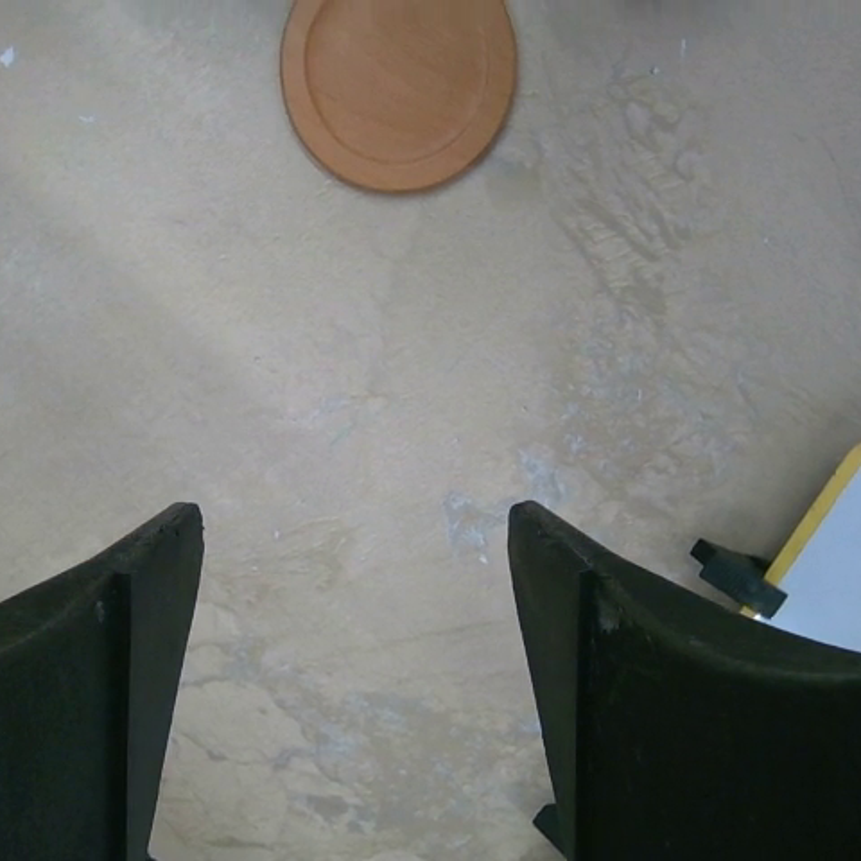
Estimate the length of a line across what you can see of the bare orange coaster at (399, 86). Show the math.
True size ≈ 8.8 cm
Edge pixels: (284, 96), (513, 96)
Apparent size = 513 - 284 = 229 px
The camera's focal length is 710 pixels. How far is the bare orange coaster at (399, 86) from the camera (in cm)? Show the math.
Depth = focal length * true size / apparent size = 710 * 8.8 / 229 = 27.3 cm
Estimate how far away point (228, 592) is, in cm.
33.2
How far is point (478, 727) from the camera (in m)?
0.347
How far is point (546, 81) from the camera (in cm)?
27.1
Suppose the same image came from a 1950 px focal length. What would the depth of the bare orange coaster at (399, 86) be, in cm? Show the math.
Depth = focal length * true size / apparent size = 1950 * 8.8 / 229 = 74.9 cm
